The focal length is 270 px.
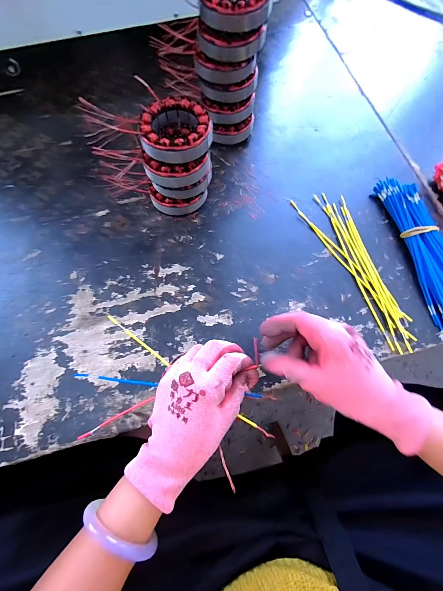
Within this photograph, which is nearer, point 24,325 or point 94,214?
point 24,325

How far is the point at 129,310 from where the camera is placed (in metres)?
0.360

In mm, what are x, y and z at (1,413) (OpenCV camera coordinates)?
(-254, 136, 309)

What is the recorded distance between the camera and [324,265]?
38.6 centimetres

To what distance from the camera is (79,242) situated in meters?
0.397

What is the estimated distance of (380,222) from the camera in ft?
1.353

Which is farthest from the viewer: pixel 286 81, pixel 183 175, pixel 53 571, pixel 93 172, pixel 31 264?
pixel 286 81

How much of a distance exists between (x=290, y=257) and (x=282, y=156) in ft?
0.641

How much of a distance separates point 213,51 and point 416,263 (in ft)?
1.297

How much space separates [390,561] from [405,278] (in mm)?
351

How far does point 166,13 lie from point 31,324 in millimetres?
604

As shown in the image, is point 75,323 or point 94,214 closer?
point 75,323

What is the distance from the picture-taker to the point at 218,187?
43.9 centimetres

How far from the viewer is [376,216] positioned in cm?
41.7

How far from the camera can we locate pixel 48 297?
36.4 centimetres

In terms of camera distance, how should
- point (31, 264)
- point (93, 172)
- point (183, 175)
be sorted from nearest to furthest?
point (183, 175) < point (31, 264) < point (93, 172)

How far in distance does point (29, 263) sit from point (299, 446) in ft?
2.679

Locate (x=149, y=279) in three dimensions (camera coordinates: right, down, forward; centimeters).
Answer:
(-10.2, -2.2, 37.8)

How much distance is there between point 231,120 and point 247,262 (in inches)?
9.32

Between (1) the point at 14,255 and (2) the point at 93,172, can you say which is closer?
(1) the point at 14,255

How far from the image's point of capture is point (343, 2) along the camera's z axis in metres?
0.635

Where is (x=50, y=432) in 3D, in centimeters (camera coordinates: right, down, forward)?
(-19.3, 15.4, 30.2)

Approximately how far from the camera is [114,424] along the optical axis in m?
0.304
